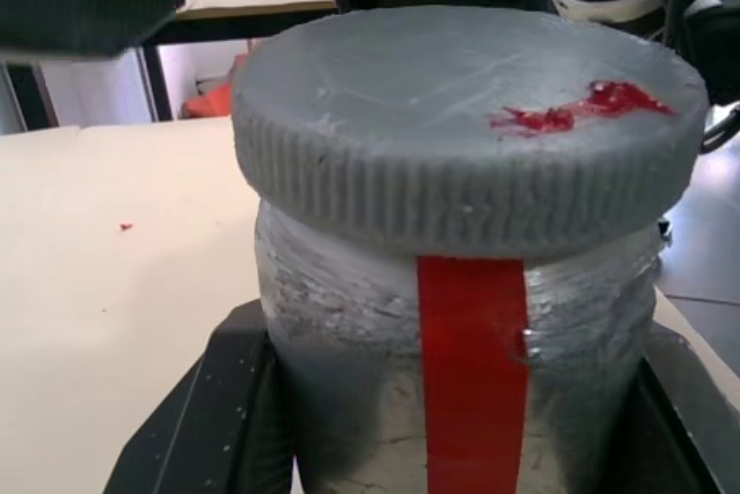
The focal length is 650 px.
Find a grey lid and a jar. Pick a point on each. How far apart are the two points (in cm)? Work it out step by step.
Grey lid: at (375, 131), depth ≈ 5.6 cm
Jar: at (447, 357), depth ≈ 6.0 cm
Difference across the image ≈ 2.1 cm
Depth difference = 6.0 - 5.6 = 0.4 cm
Total distance = √(difference across the image² + depth difference²) = √(2.1² + 0.4²) = 2.1 cm
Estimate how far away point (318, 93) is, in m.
0.063
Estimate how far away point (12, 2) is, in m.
0.076
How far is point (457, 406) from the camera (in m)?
0.062
